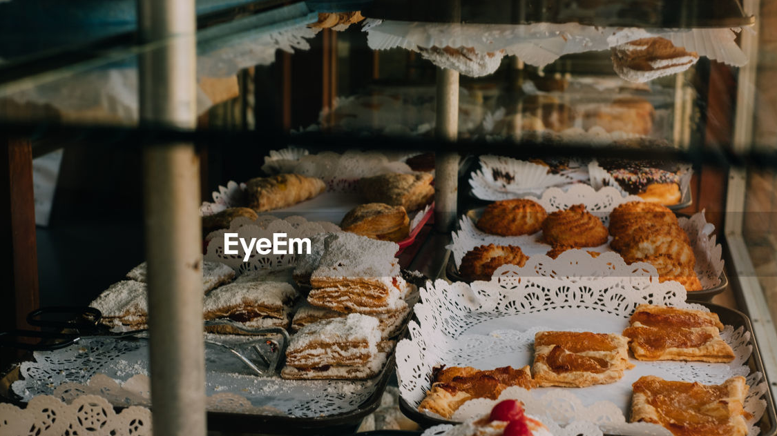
Q1. Find the real distance, not the image one, between the perforated paper doily at (559, 312) and the pastry at (470, 386).
A1. roughly 0.8 feet

Q2. I'd like the distance from the camera to the pastry at (470, 386).
A2. Maybe 3.2 feet.

Q3. How far away does the perforated paper doily at (559, 312) sit from the point where this was shot?
A3. Depth: 3.8 feet.

Q4. In this photo, does the surface at (391, 190) lie less than 7.8 feet from the point the shot was taken from?
A4. yes

Q5. What's the distance from my viewpoint to the surface at (106, 95)?
A5. The depth is 1.9 feet.

